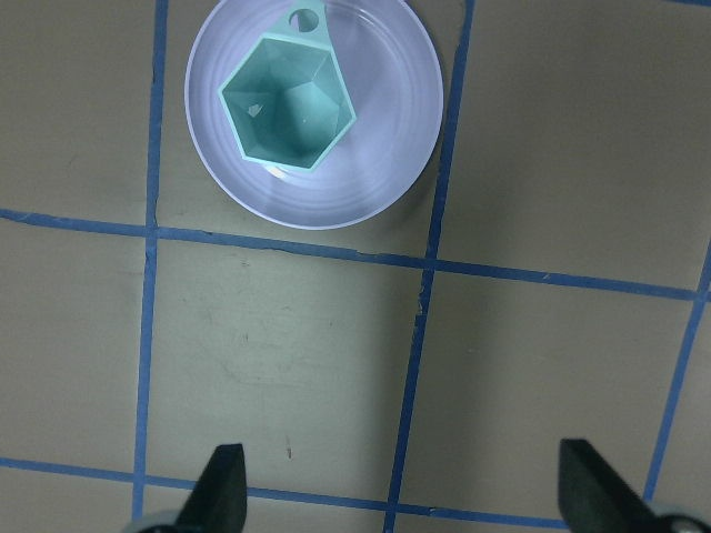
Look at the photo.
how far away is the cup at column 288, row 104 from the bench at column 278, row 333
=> About 19.7 cm.
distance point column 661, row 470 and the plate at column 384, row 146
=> Around 39.9 cm.
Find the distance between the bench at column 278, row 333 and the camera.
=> That's 46.2 cm.
